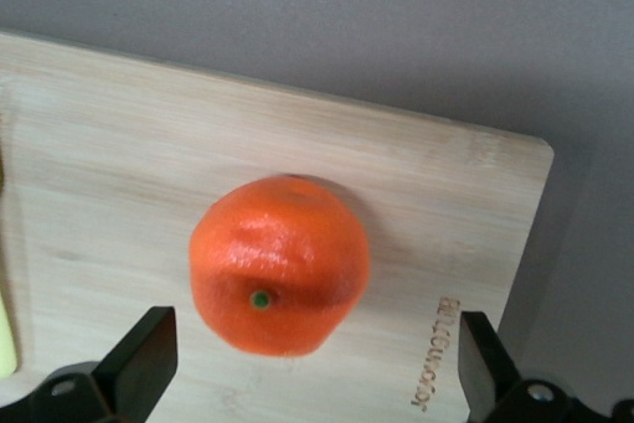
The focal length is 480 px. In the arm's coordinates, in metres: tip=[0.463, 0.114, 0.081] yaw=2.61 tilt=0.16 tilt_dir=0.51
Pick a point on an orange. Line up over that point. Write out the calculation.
Orange: pixel (279, 266)
Going straight down, the gripper lands at: (326, 303)
Offset right in the image: about -0.017 m
Offset up in the image: about 0.017 m
Image right, in the arm's axes = (cos(yaw), sin(yaw)) = (cos(2.61), sin(2.61)) = (-0.862, 0.507)
Image up, in the arm's axes = (-sin(yaw), cos(yaw)) = (-0.507, -0.862)
Move = offset right * image right + offset up * image up = -0.017 * (-0.862, 0.507) + 0.017 * (-0.507, -0.862) = (0.006, -0.023) m
New position = tip + move = (0.463, 0.114) + (0.006, -0.023) = (0.469, 0.091) m
Length of the move = sqrt(0.006^2 + (-0.023)^2) = 0.024 m
Lined up to begin with (within 0.02 m)? 0.024 >= 0.02, so no
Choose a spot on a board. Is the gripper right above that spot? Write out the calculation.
Board: pixel (111, 175)
Going straight down, the gripper lands at: (326, 303)
Offset right in the image: about -0.111 m
Offset up in the image: about 0.037 m
Image right, in the arm's axes = (cos(yaw), sin(yaw)) = (cos(2.61), sin(2.61)) = (-0.862, 0.507)
Image up, in the arm's axes = (-sin(yaw), cos(yaw)) = (-0.507, -0.862)
Move = offset right * image right + offset up * image up = -0.111 * (-0.862, 0.507) + 0.037 * (-0.507, -0.862) = (0.077, -0.088) m
New position = tip + move = (0.463, 0.114) + (0.077, -0.088) = (0.540, 0.026) m
Length of the move = sqrt(0.077^2 + (-0.088)^2) = 0.117 m
Lined up (within 0.02 m)? 0.117 >= 0.02, so no
